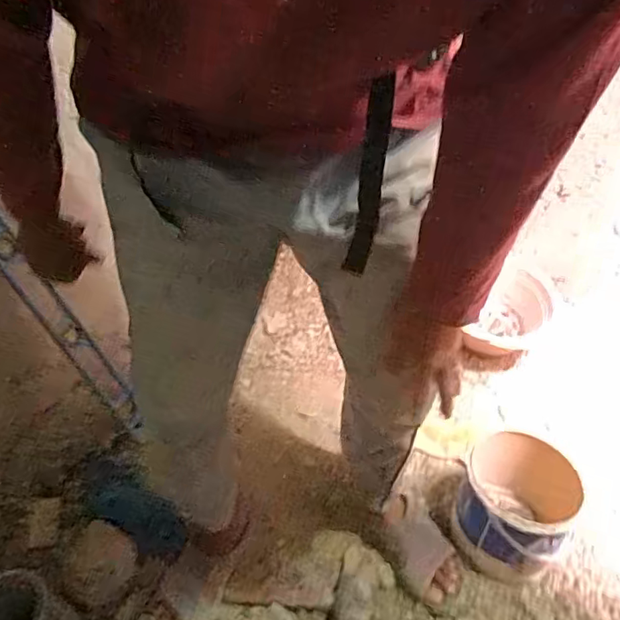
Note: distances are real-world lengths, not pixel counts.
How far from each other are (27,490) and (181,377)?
675 millimetres

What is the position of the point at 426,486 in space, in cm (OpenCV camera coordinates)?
(22.8, 35.0, 114.6)

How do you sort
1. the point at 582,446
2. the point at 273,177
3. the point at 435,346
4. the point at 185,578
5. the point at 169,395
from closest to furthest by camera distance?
the point at 273,177, the point at 435,346, the point at 169,395, the point at 185,578, the point at 582,446

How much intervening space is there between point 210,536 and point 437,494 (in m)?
0.456

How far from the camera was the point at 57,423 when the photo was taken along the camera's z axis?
4.057 ft

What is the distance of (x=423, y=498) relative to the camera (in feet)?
3.676

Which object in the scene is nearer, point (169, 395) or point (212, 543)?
point (169, 395)

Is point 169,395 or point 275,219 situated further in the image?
point 169,395

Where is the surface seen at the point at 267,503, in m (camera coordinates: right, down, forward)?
(-0.096, 0.385, 1.121)

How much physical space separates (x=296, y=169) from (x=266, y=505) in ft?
2.628

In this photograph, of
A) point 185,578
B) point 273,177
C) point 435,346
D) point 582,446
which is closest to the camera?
point 273,177

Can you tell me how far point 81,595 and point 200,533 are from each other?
22.8cm

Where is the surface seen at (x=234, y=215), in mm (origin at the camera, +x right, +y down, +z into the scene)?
(-80, -101, 536)

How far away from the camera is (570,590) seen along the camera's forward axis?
3.341ft

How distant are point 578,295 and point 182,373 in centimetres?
106.9

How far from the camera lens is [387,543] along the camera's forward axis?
105.3cm

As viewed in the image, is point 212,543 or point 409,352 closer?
point 409,352

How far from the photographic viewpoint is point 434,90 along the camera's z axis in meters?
0.513

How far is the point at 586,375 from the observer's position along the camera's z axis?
1.399 metres

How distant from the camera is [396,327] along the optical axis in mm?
613

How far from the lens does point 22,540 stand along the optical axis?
110.6cm

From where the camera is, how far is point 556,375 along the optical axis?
1395mm

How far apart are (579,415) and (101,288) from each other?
1221 millimetres
